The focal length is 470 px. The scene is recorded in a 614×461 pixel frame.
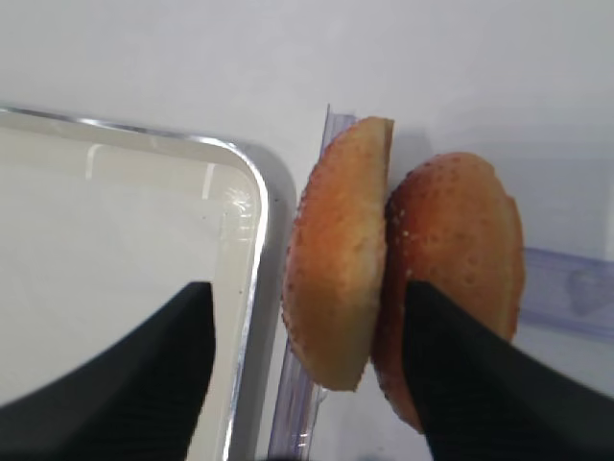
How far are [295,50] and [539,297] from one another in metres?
0.16

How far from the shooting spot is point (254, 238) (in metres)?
0.23

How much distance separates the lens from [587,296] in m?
0.21

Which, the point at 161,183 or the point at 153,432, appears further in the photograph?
the point at 161,183

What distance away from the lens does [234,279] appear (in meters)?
0.23

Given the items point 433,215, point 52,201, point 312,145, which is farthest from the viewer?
point 52,201

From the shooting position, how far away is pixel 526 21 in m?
0.21

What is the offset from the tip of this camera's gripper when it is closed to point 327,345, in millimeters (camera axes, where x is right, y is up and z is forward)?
(5, -12, 10)

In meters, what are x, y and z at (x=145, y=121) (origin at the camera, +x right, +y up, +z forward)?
(-0.085, 0.048, 0.242)

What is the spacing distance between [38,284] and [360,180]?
0.20 meters

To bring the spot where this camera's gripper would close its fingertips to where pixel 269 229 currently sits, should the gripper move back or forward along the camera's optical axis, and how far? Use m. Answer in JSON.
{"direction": "forward", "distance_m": 0.099}

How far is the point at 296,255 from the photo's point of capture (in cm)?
14.1

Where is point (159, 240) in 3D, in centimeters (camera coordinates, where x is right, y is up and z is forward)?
(-7.6, -1.3, 23.9)

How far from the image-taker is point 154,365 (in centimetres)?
8.0

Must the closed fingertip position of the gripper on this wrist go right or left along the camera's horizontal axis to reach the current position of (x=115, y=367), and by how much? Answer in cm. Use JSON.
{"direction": "left", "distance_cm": 3.2}

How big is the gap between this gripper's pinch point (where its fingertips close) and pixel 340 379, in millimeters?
31

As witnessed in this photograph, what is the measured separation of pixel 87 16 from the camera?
0.24 m

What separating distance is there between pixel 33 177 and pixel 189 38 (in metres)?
0.11

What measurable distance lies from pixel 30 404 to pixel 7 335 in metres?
0.23

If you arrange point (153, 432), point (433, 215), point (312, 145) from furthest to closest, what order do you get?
point (312, 145), point (433, 215), point (153, 432)

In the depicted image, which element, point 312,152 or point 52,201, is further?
point 52,201

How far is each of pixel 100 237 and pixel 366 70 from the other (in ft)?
0.52

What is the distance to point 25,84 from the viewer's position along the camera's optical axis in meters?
0.25

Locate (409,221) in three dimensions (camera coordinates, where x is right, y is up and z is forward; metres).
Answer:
(0.031, -0.002, 0.145)

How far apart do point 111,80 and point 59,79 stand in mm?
30

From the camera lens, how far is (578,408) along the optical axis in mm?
65
